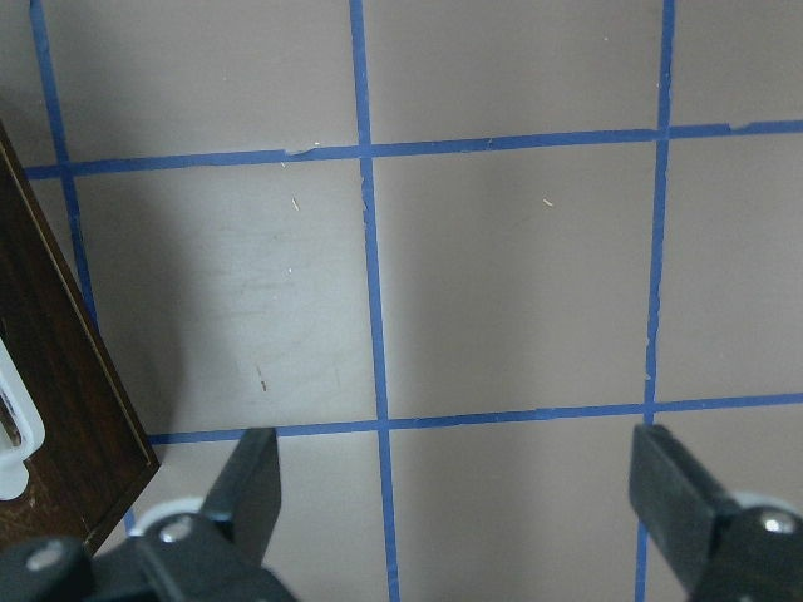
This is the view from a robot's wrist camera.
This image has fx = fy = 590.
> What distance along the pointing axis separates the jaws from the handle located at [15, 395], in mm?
162 mm
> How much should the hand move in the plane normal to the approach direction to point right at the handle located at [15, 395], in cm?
left 24.1 cm, then down 5.2 cm
